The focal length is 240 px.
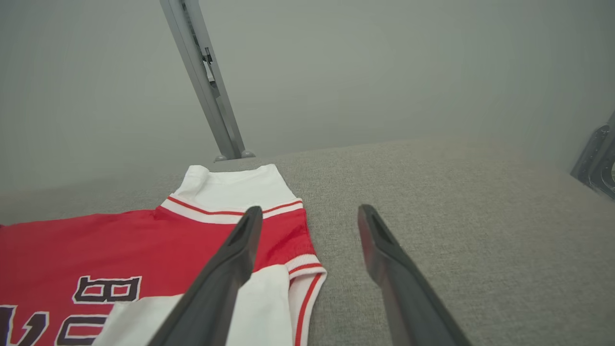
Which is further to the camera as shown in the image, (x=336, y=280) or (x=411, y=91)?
(x=411, y=91)

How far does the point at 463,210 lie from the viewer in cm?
21.9

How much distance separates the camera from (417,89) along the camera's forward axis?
55.0cm

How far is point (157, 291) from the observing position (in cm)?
17.9

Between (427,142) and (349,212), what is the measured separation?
0.656 ft

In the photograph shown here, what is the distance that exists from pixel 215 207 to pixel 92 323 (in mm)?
132

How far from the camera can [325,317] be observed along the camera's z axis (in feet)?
0.505

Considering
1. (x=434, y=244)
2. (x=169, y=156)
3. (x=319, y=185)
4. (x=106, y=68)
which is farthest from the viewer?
(x=169, y=156)

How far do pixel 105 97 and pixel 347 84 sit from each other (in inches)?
23.65

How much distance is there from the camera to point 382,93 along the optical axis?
56.1 cm

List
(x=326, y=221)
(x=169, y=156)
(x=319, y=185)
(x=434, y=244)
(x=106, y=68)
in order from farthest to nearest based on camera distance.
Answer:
1. (x=169, y=156)
2. (x=106, y=68)
3. (x=319, y=185)
4. (x=326, y=221)
5. (x=434, y=244)

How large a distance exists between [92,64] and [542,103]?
3.537 ft

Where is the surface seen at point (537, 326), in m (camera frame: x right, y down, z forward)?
(0.142, 0.082, 0.138)

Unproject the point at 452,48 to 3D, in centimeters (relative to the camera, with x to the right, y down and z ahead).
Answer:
(31.2, -31.0, 49.6)

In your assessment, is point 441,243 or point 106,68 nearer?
point 441,243

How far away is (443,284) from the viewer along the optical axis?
0.538 ft

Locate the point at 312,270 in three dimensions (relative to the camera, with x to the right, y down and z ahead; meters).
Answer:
(0.003, 0.057, 0.172)

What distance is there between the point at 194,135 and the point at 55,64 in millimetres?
347

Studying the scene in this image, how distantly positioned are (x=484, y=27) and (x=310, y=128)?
0.425 metres

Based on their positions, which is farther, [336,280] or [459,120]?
[459,120]

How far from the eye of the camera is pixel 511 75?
518 millimetres

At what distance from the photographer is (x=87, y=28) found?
0.486 m

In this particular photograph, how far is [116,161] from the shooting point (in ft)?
2.249
